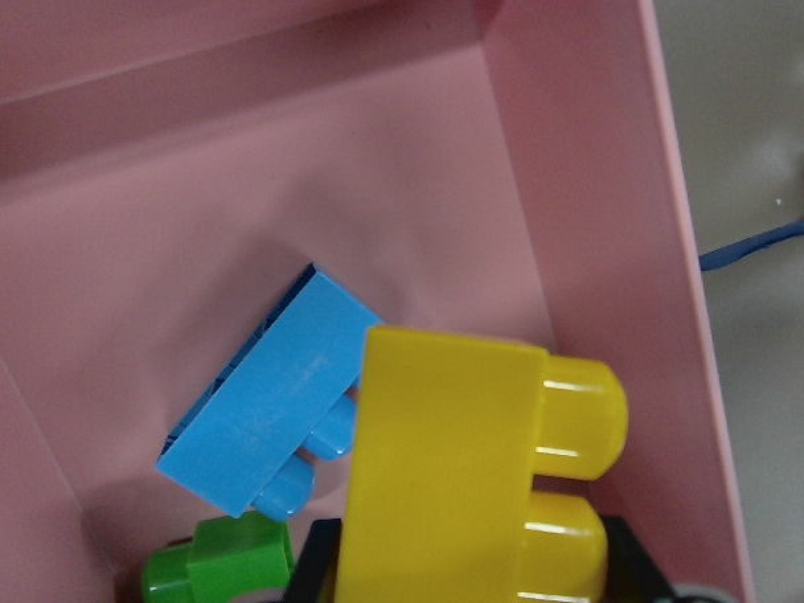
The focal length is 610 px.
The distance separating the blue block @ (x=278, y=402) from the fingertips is 0.102 meters.
